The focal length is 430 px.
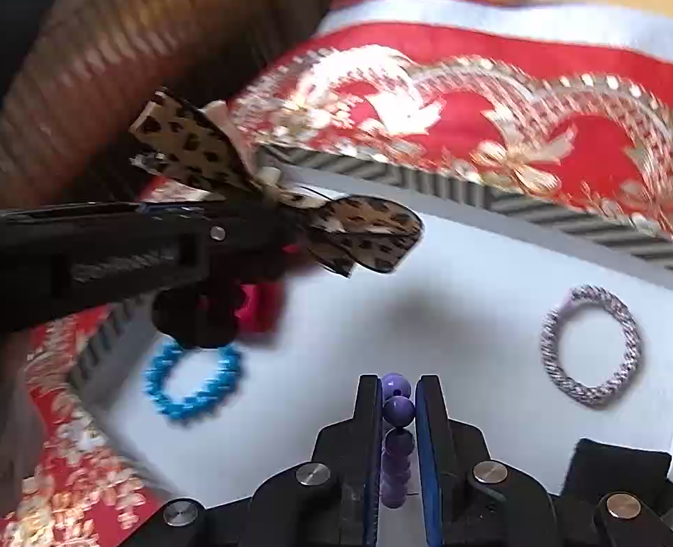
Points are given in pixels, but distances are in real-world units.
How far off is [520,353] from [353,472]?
0.146m

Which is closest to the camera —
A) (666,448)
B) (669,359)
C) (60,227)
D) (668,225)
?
(60,227)

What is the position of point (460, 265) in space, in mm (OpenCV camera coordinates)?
(71, -4, 240)

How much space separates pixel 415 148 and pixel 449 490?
0.287 meters

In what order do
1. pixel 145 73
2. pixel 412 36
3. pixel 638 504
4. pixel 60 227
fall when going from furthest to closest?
1. pixel 145 73
2. pixel 412 36
3. pixel 60 227
4. pixel 638 504

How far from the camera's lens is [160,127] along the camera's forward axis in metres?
0.168

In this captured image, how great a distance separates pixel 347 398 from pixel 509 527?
0.156 m

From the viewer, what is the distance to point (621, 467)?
0.130m

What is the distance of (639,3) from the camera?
24.8cm

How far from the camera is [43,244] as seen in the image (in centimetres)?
7.5

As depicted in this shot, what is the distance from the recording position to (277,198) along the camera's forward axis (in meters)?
0.201

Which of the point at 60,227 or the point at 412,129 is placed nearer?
the point at 60,227

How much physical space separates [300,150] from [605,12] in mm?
288

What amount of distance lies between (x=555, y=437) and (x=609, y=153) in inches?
7.93

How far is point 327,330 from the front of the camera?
0.240 metres

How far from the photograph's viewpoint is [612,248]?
0.197 m

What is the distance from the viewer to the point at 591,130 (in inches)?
10.10

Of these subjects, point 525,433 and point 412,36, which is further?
point 412,36

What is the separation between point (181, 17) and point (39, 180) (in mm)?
275

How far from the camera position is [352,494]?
2.98 inches

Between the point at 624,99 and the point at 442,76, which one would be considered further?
the point at 442,76

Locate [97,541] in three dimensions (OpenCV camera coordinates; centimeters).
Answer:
(-15.4, 16.2, 19.8)

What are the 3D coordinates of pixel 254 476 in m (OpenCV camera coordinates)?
(-0.044, 0.103, 0.199)
